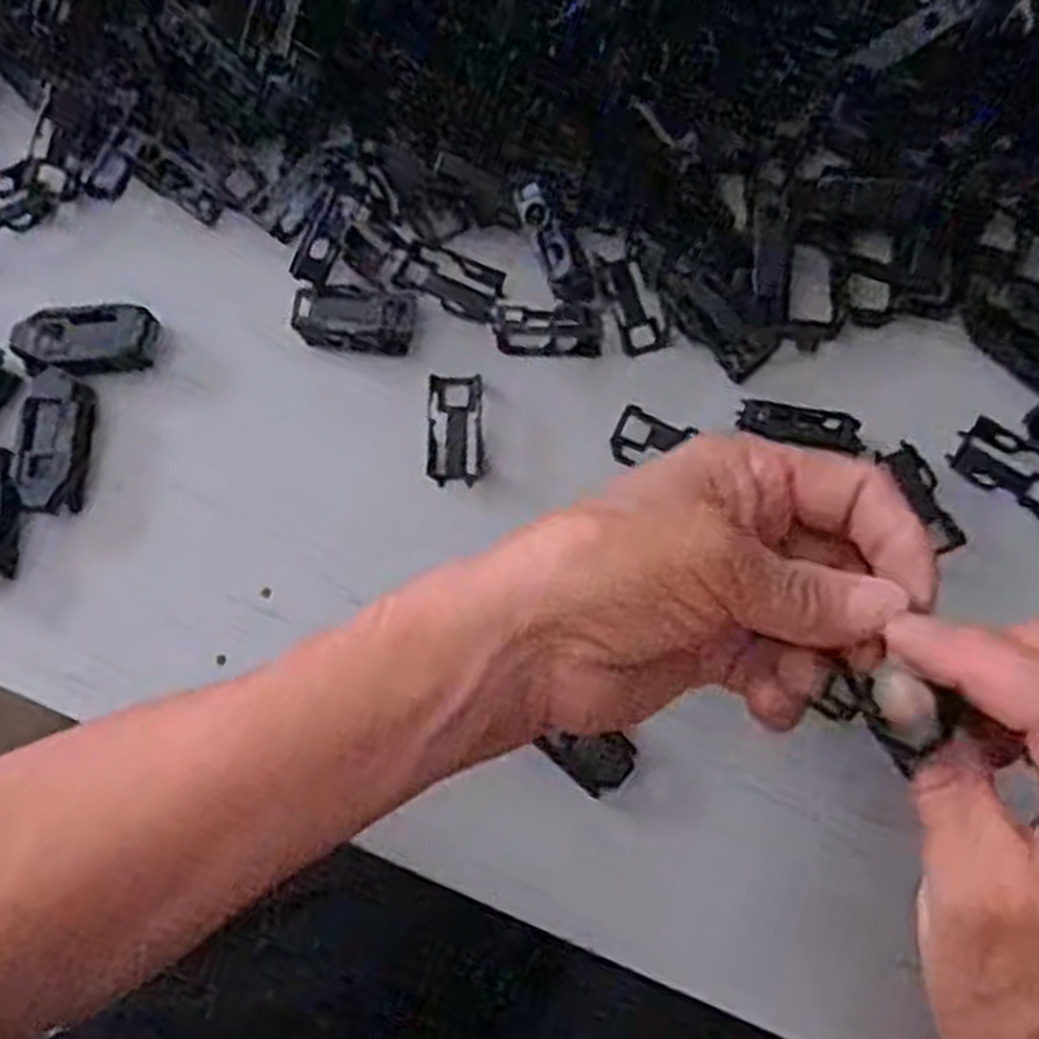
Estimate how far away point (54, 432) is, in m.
0.37
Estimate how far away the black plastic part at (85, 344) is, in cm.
37.9
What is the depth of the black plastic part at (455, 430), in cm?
37.7
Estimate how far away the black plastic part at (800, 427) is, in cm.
37.1
